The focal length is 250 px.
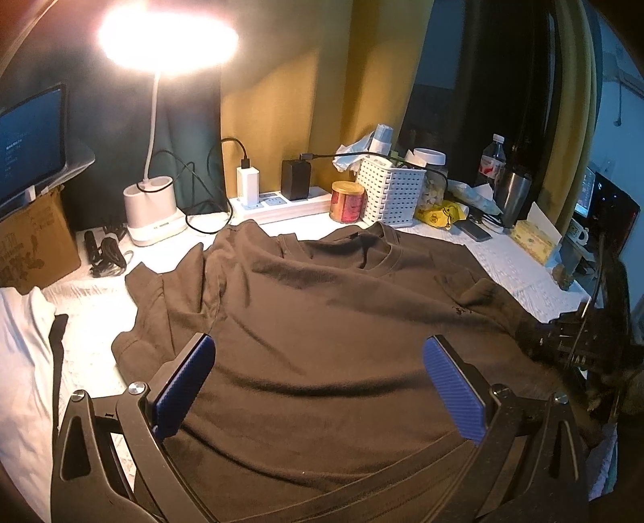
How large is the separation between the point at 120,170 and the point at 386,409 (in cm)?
48.5

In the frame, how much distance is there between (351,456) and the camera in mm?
144

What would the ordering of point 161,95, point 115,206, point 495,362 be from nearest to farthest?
point 495,362 < point 161,95 < point 115,206

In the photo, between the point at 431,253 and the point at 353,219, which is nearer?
the point at 431,253

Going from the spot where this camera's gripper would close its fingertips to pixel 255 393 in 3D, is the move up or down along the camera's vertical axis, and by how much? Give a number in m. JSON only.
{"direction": "down", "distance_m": 0.068}

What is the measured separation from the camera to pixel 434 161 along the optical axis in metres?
0.391

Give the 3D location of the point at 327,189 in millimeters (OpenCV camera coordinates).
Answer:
(13, -157, 492)

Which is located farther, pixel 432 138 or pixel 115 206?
pixel 432 138

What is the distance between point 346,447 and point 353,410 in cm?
3.4

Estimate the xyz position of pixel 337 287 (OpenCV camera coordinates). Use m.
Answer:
(0.019, 0.023, 0.279)

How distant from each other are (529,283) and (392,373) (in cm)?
36.0

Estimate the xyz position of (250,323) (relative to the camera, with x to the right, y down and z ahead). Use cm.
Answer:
(-6.7, 5.5, 22.9)

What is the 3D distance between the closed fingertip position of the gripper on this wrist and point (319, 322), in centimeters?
12.0

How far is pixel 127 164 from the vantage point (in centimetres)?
28.5

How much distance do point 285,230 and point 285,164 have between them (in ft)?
0.388

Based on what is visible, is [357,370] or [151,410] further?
[357,370]

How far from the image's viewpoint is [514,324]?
254 millimetres

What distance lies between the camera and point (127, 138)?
0.845 feet

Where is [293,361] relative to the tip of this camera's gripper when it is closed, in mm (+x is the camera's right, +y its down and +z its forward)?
(-23, 49, 75)

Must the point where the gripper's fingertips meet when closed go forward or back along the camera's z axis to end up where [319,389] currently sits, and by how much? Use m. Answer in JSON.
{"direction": "forward", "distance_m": 0.056}

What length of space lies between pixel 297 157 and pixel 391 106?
195mm

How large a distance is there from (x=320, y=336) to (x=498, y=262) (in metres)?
0.383

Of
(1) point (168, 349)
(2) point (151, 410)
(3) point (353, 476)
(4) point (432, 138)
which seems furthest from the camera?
(4) point (432, 138)

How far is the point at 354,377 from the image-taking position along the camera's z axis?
0.200 metres

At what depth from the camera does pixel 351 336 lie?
9.44 inches

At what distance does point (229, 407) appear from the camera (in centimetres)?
16.2

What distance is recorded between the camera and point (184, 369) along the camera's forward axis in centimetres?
7.7
